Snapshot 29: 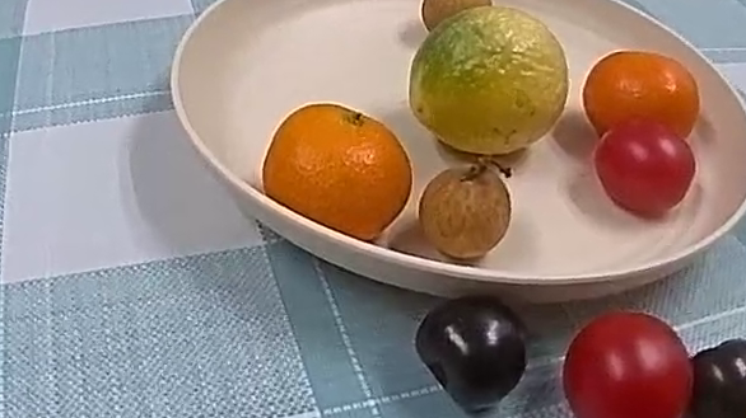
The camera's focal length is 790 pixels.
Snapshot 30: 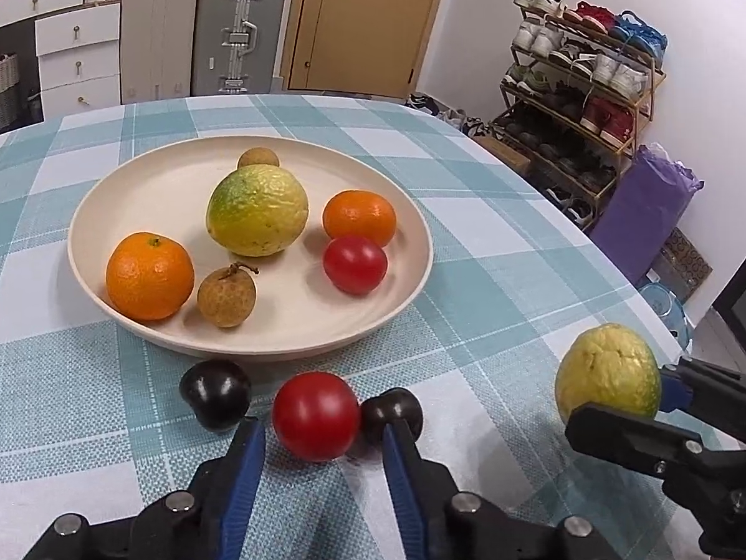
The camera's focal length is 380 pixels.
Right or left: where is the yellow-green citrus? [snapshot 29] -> right
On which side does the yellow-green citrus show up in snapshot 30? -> left
